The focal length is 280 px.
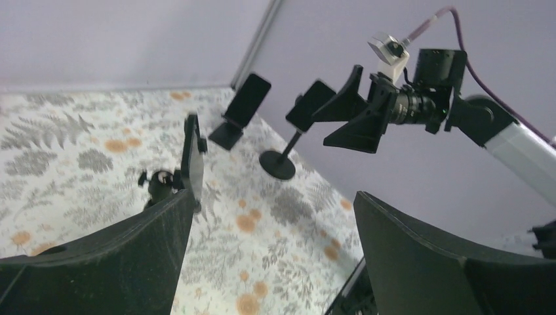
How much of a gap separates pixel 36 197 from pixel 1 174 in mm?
63

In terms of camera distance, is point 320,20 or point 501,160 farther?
point 320,20

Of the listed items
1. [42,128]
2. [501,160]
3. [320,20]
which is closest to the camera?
[501,160]

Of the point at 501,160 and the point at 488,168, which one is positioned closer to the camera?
the point at 501,160

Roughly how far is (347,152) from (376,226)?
0.830 meters

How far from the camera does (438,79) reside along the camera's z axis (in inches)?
16.83

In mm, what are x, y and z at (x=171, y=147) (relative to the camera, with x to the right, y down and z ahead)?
(-254, -29, 661)

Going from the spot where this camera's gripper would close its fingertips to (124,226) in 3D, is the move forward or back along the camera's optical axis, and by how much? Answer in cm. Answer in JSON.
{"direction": "back", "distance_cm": 5.5}

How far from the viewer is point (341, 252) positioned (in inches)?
27.10

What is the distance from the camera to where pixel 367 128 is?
41.7 centimetres

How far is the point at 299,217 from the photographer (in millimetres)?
708

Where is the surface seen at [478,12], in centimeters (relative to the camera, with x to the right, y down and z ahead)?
(46.8, -34.8, 65.4)

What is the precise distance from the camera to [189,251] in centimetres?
49.6

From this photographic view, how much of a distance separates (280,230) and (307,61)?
0.571 meters

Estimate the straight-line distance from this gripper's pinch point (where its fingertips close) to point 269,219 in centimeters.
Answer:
51.6

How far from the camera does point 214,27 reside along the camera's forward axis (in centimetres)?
83.0

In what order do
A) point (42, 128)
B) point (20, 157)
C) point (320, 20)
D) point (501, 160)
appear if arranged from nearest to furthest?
point (501, 160) < point (20, 157) < point (42, 128) < point (320, 20)

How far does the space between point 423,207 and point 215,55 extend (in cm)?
80.3

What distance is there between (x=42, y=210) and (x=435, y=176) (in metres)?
0.888

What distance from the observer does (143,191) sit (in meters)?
0.541

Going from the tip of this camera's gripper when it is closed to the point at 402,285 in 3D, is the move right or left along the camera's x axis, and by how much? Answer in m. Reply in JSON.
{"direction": "right", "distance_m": 0.043}

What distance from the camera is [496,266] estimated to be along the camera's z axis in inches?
2.09

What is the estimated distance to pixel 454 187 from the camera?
2.553ft

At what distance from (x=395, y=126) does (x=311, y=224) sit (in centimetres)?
38.6

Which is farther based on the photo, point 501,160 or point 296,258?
point 296,258

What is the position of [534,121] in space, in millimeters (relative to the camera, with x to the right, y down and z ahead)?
(591, -89, 645)

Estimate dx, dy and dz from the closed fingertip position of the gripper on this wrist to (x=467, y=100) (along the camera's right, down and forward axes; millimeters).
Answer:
(284, -108, 269)
